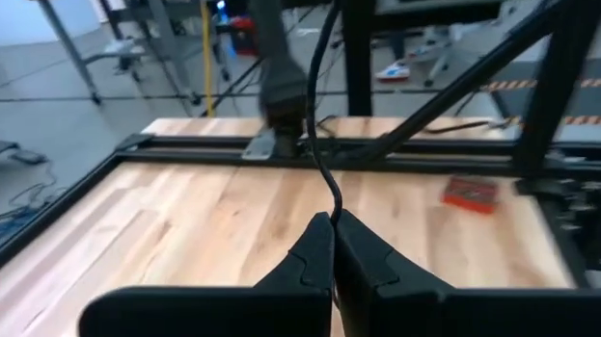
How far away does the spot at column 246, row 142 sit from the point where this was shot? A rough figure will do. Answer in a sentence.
The spot at column 246, row 142 appears at a camera distance of 24 inches.
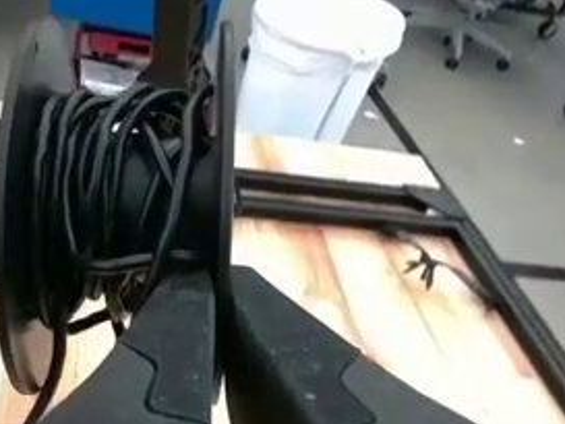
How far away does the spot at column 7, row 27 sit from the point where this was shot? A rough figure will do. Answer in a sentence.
The spot at column 7, row 27 appears at a camera distance of 100 inches.
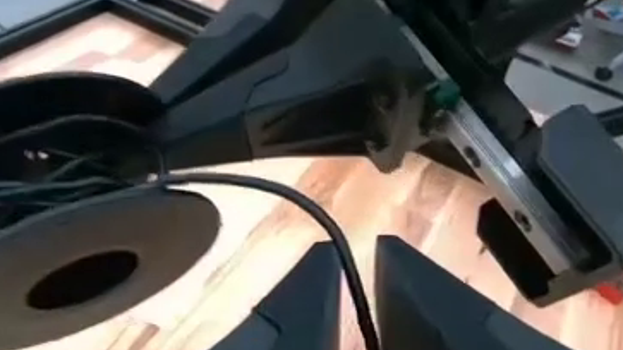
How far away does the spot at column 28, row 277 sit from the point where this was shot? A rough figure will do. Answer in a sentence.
The spot at column 28, row 277 appears at a camera distance of 5 inches.
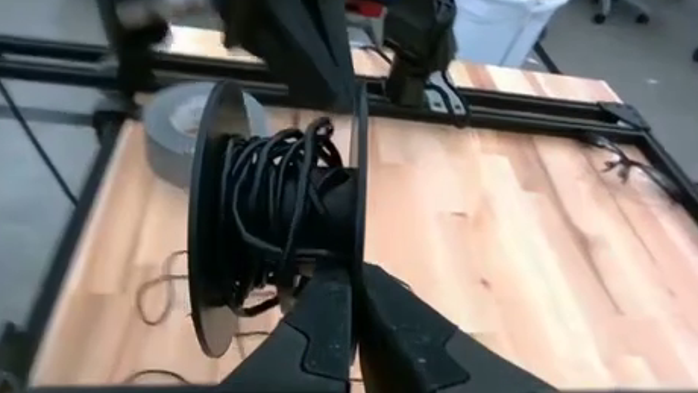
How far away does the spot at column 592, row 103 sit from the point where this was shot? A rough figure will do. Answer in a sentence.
The spot at column 592, row 103 appears at a camera distance of 31 inches.
